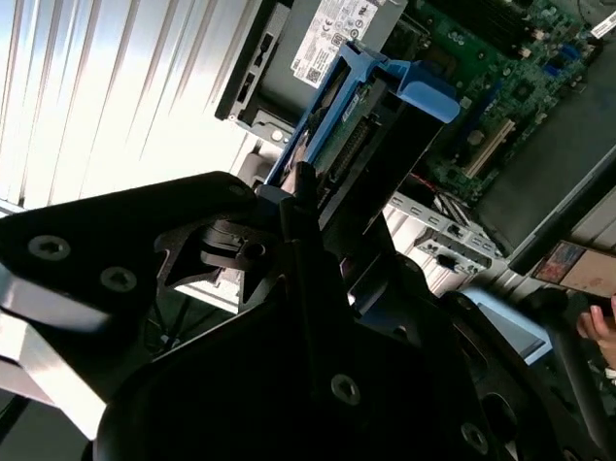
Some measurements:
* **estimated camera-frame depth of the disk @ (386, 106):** 12.4 centimetres
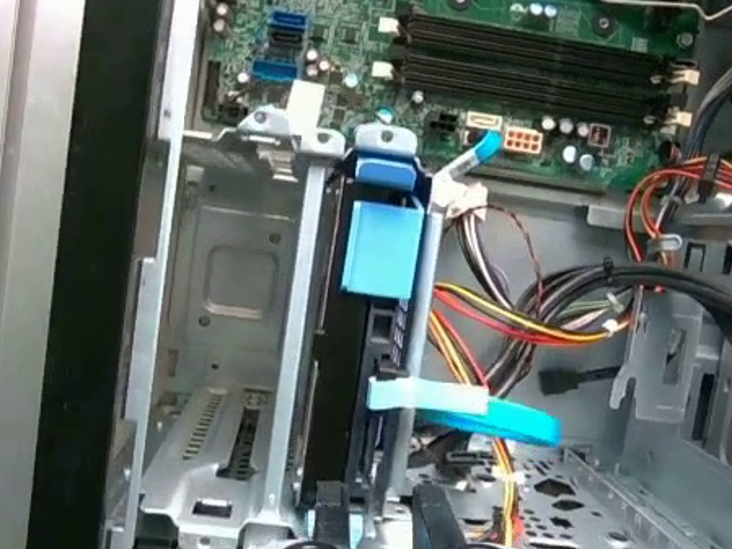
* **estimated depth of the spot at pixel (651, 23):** 33.7 centimetres
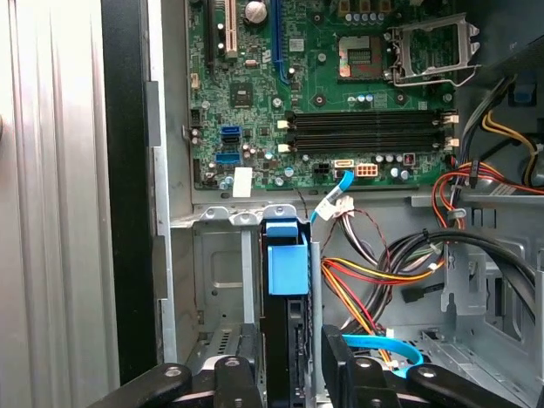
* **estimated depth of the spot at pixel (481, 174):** 28.2 centimetres
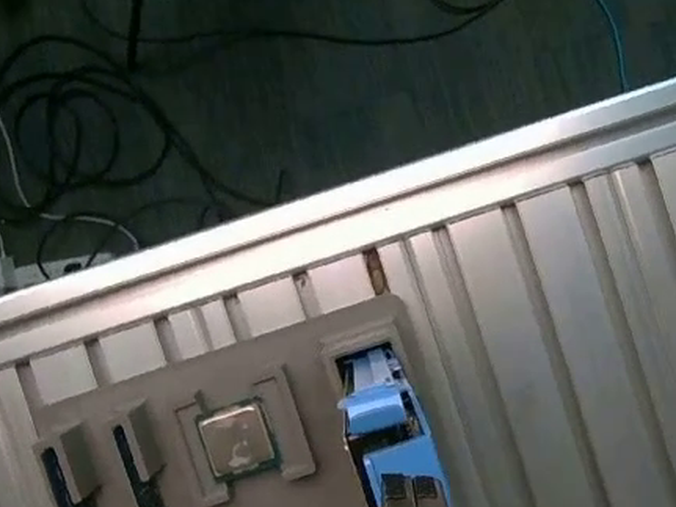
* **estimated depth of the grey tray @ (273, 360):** 33.1 centimetres
